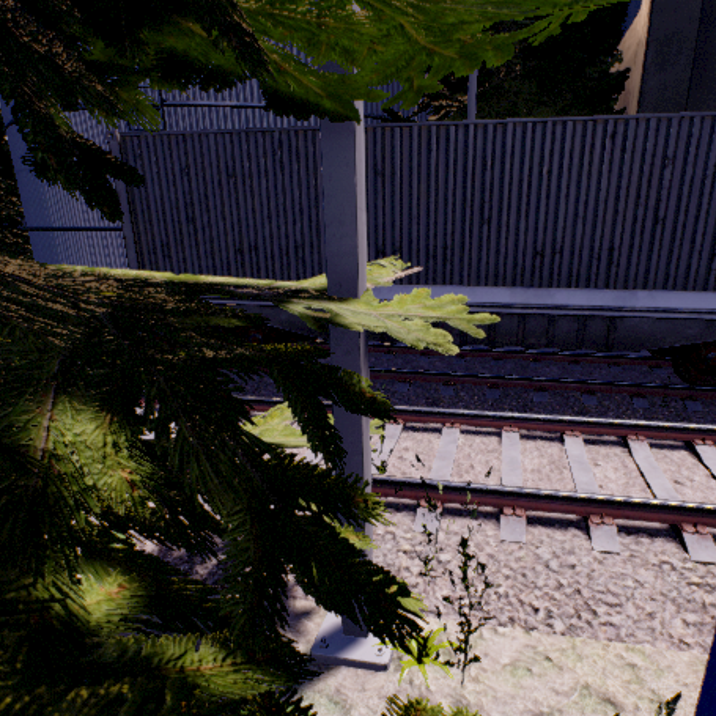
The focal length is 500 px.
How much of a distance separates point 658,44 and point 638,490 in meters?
10.0

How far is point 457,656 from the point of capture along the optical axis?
124 inches

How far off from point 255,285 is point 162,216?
7.65m

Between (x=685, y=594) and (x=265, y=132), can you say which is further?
(x=265, y=132)

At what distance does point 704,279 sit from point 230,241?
7.64m

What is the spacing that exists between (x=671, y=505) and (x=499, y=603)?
6.09 ft

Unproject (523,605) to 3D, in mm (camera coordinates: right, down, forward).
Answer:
(1244, 1853, 3516)

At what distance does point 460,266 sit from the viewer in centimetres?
815

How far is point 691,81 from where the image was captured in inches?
413

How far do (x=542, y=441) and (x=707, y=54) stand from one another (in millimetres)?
9713

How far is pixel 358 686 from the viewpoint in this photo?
2.97 metres

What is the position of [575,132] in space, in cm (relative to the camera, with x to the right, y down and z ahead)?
(316, -321, 729)

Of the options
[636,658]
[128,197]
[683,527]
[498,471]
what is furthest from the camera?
[128,197]

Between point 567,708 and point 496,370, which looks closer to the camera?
point 567,708

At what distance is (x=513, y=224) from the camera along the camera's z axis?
25.5 ft

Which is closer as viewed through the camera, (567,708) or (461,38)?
(461,38)

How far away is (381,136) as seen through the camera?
26.4 ft

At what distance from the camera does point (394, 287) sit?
845 centimetres

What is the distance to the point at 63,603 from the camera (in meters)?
0.86

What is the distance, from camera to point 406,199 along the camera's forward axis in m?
8.17

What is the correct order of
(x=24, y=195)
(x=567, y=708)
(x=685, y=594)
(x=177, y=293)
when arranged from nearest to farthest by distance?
(x=177, y=293)
(x=567, y=708)
(x=685, y=594)
(x=24, y=195)

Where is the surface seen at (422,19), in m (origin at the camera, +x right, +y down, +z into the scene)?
(0.21, -1.05, 1.67)

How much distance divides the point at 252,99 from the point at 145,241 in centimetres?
681
